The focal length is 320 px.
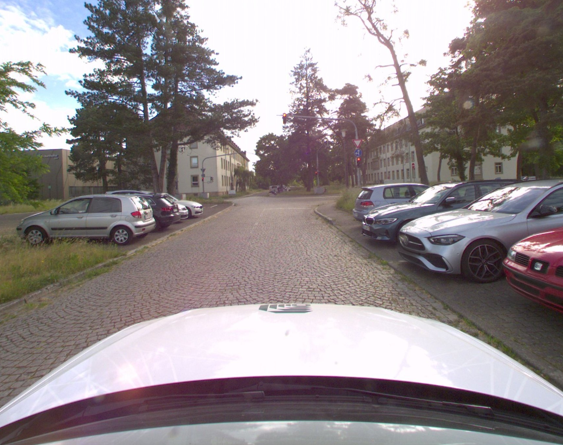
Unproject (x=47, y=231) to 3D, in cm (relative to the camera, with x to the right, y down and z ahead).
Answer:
(-679, 24, 927)

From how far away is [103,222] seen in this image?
30.6 ft

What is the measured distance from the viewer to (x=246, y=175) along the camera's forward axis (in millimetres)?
76557

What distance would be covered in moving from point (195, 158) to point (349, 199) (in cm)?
4507

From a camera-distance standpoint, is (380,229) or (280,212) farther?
(280,212)

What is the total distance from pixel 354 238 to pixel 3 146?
996 cm

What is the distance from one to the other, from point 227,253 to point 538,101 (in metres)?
10.7

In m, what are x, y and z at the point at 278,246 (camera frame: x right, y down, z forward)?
(-0.07, 0.59, 8.27)

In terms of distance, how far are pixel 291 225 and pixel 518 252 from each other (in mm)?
8948

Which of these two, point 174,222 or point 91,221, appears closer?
point 91,221

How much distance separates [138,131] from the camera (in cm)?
2368

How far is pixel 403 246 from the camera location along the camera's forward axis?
5.88 metres

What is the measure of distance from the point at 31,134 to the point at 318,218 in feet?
38.2

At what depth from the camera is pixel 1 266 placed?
639 cm

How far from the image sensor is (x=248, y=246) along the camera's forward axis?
8366 millimetres

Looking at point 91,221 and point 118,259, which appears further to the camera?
point 91,221

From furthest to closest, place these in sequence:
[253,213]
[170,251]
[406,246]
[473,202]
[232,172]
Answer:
[232,172]
[253,213]
[170,251]
[473,202]
[406,246]

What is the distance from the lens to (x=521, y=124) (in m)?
24.7

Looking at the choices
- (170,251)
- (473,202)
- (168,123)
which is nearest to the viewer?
(473,202)

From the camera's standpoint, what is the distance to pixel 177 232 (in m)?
12.3

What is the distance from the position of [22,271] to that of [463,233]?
25.5 feet

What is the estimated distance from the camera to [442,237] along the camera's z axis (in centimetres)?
509

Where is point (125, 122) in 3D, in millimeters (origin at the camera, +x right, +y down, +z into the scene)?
(-13471, -8526, 26428)
